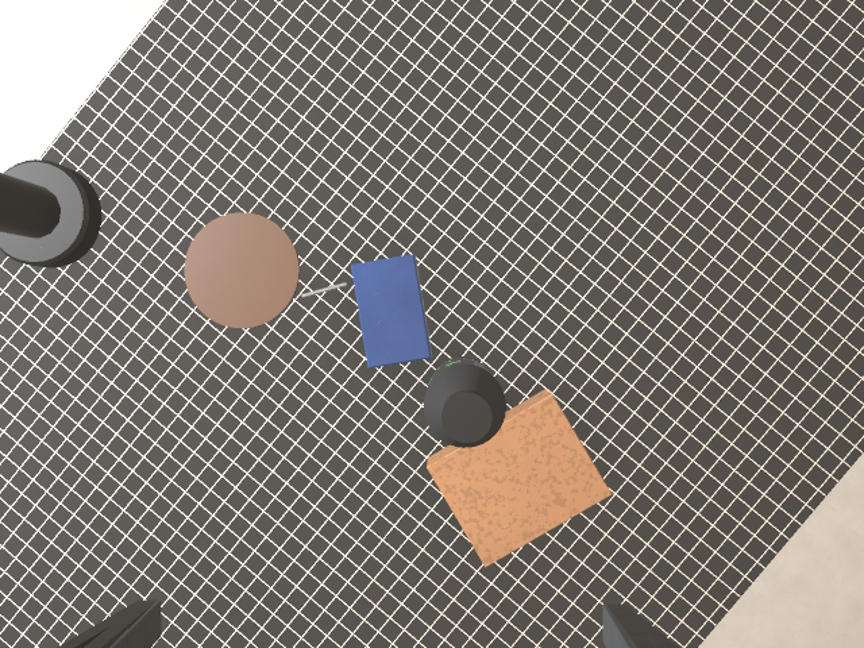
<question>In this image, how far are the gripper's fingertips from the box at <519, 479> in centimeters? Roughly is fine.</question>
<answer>about 35 cm</answer>
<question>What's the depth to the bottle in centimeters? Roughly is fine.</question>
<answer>about 33 cm</answer>
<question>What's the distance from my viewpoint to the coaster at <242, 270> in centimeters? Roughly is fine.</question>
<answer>about 48 cm</answer>
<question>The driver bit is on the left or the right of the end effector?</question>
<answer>left</answer>
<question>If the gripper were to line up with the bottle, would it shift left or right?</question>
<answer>right</answer>
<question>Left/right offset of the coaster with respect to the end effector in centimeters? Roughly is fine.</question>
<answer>left 16 cm</answer>
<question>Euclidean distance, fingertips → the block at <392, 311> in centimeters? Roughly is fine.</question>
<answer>about 36 cm</answer>
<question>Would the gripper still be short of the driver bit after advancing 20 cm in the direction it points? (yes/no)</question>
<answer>yes</answer>
